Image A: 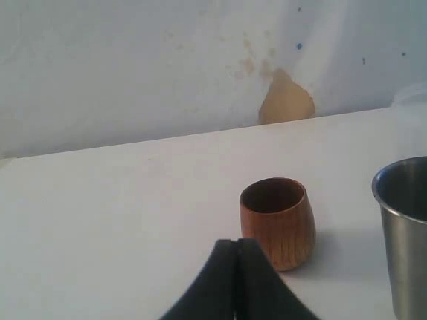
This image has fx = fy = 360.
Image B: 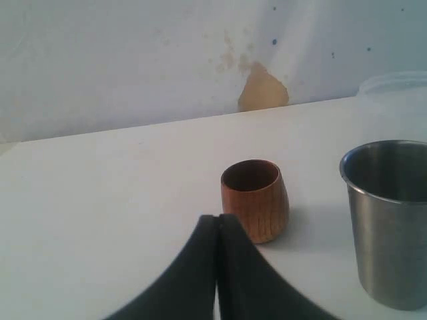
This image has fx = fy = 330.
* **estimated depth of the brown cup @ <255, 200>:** 323 mm
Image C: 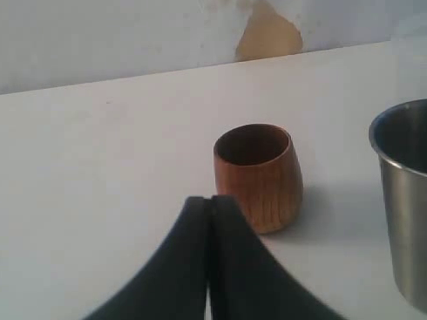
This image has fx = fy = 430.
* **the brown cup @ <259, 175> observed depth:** 322 mm
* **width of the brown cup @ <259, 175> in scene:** 69 mm
